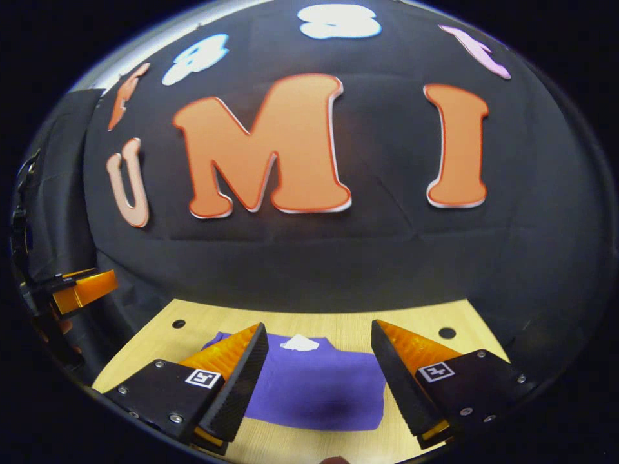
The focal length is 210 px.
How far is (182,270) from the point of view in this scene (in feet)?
1.82

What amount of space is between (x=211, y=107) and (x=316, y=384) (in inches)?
26.95

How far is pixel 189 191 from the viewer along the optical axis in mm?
404

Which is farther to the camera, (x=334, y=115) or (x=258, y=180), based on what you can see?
(x=258, y=180)

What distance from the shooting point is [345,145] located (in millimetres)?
323

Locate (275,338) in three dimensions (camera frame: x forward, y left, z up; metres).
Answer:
(0.485, 0.094, -0.326)

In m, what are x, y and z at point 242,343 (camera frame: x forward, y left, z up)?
(0.109, 0.043, -0.080)

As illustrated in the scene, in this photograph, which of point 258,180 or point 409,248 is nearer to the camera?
point 258,180

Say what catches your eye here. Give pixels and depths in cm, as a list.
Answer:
- white tag (300, 343): 46.3 cm
- black cloth wall (348, 258): 45.2 cm
- light wooden table (406, 319): 51.4 cm
- purple garment (317, 390): 30.6 cm

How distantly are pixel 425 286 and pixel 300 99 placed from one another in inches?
22.67

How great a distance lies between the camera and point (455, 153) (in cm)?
29.5

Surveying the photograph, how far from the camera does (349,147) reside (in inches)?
12.77

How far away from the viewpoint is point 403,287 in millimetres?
493

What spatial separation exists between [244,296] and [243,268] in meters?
0.14

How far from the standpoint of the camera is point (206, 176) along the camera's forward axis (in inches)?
14.85

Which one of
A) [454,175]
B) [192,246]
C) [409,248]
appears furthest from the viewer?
[192,246]

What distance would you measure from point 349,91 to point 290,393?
66.1cm

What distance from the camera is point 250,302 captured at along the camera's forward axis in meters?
0.60
